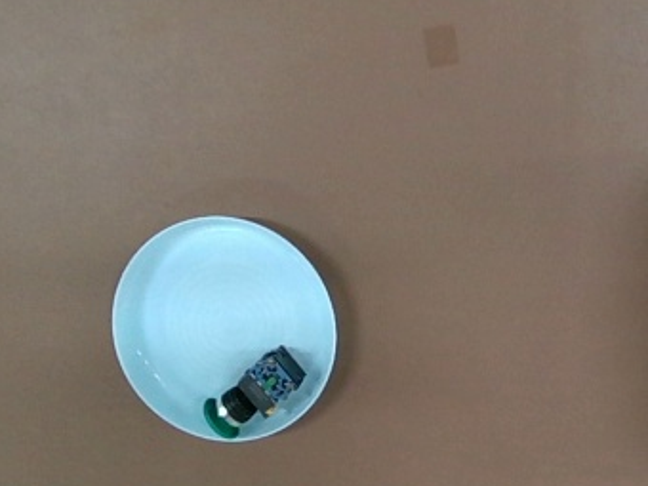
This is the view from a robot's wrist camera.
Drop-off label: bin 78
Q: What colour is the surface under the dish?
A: Brown
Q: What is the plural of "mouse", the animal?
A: The plural of "mouse" is "mice".
Q: How far from the camera would you say the light blue plate near x=182, y=307 is? No need to be exact.
A: From the viewpoint of this photo, the light blue plate near x=182, y=307 is 25 inches away.
Q: Which of the spot at x=561, y=12 and the spot at x=410, y=485 is at the front, depth-wise?
A: In this photo, of the spot at x=561, y=12 and the spot at x=410, y=485, the one closer to the camera is the spot at x=561, y=12.
Q: What's the distance between the light blue plate near x=182, y=307 and the spot at x=607, y=115? No need to be exact.
A: The distance of the light blue plate near x=182, y=307 from the spot at x=607, y=115 is about 14 inches.
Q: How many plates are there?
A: There is one plate.
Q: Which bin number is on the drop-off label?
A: The drop-off label says bin 78.
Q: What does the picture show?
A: A round, pale blue plate on a brown surface holds a push-button switch with a green cap, and a small square patch is visible near the top.
